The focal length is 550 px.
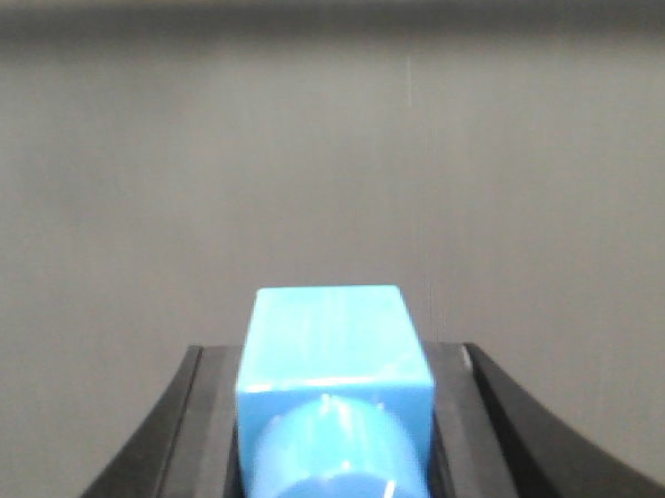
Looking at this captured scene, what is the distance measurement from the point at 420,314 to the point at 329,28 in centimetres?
46.3

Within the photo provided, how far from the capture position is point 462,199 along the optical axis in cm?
54.5

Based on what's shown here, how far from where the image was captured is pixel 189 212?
21.92 inches

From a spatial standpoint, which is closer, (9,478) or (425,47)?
(9,478)

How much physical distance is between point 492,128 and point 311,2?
0.958ft

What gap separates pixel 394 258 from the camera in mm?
493

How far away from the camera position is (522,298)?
450 mm

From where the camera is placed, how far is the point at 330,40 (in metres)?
0.755

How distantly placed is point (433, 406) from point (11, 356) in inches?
17.22

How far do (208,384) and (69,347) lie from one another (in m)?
0.390

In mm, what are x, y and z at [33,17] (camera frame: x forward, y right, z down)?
(790, -427, -332)

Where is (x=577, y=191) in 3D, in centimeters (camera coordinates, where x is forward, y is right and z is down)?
(54.2, 23.8, -5.6)

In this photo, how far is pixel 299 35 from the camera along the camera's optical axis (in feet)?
2.479

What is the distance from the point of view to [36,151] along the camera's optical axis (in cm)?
65.9

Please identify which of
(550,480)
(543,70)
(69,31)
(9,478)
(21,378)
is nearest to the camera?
(550,480)

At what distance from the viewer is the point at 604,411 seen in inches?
13.82

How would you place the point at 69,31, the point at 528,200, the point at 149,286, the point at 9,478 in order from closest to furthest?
the point at 9,478
the point at 149,286
the point at 528,200
the point at 69,31

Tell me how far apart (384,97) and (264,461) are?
2.148 feet

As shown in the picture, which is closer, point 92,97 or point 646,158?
point 646,158

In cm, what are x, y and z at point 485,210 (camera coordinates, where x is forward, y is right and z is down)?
(53.1, 14.6, -3.7)

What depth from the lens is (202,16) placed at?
755 mm

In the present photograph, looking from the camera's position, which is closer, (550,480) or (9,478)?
(550,480)

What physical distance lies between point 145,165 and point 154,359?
275mm
